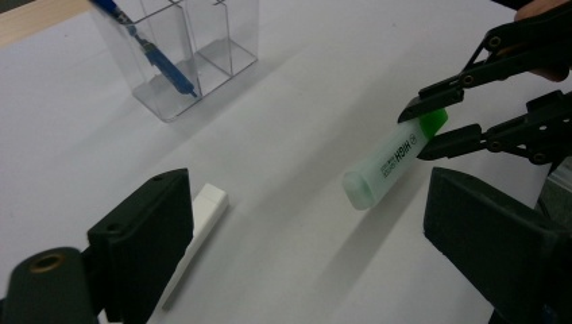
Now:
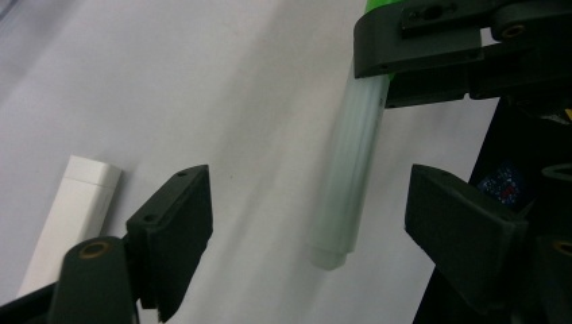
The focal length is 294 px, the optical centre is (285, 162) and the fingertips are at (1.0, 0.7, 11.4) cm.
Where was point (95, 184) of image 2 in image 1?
[215, 203]
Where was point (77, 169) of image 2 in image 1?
[208, 191]
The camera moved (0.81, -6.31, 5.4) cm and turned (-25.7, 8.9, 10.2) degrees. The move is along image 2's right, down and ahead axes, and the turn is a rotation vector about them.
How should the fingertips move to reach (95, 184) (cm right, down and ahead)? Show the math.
Match in image 1: (215, 203)
Lens distortion: small
Without the rotation = (215, 203) rotated by (25.7, -8.9, -10.2) degrees = (158, 85)
Shift in y = 85 - 184 = -99 px
Pixels from centre = 85 - 162 = -77 px
Depth = (focal length * move down - pixels from centre * move ahead) / shift = (294 * (-6.31) - (-77) * 5.4) / (-99) = (-1855.14 - (-415.8)) / (-99) = -1439.34 / (-99) = 14.5 cm
Right of the camera = (x - centre x) * depth / focal length = (95 - 285) * 14.5 / 294 = -9.4 cm
Down from the camera = (y - centre y) * depth / focal length = (184 - 162) * 14.5 / 294 = 1.1 cm
From the fingertips = (right, down, depth) - fingertips = (-9.4, 1.1, 14.5) - (1.0, 0.7, 11.4) = (-10.4, 0.4, 3.1) cm
Between the fingers? no
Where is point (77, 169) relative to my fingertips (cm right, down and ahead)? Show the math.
Match in image 1: (208, 191)
Lens distortion: small
Without the rotation = (208, 191) rotated by (25.7, -8.9, -10.2) degrees = (146, 73)
Shift in y = 73 - 169 = -96 px
Pixels from centre = 73 - 162 = -89 px
Depth = (focal length * move down - pixels from centre * move ahead) / shift = (294 * (-6.31) - (-89) * 5.4) / (-96) = (-1855.14 - (-480.6)) / (-96) = -1374.54 / (-96) = 14.3 cm
Right of the camera = (x - centre x) * depth / focal length = (77 - 285) * 14.3 / 294 = -10.1 cm
Down from the camera = (y - centre y) * depth / focal length = (169 - 162) * 14.3 / 294 = 0.3 cm
From the fingertips = (right, down, depth) - fingertips = (-10.1, 0.3, 14.3) - (1.0, 0.7, 11.4) = (-11.1, -0.4, 2.9) cm
Between the fingers? no
